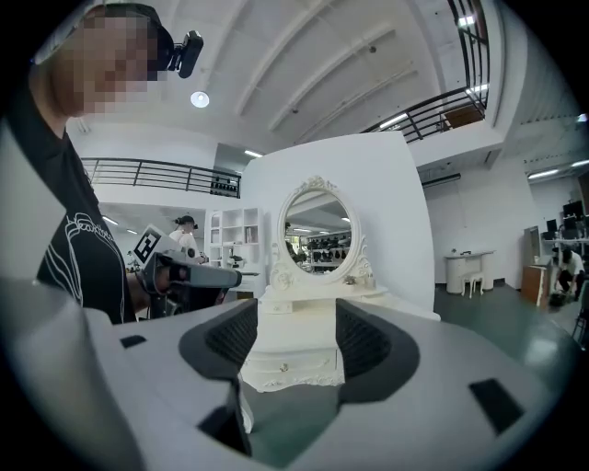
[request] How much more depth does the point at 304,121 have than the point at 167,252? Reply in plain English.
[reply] The gap is 428.2 cm.
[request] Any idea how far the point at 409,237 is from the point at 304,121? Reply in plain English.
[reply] That's roughly 565.0 cm.
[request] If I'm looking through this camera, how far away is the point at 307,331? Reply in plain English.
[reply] It's 51.0 cm away.
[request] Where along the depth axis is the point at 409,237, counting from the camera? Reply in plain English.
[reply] Maybe 81.0 cm.
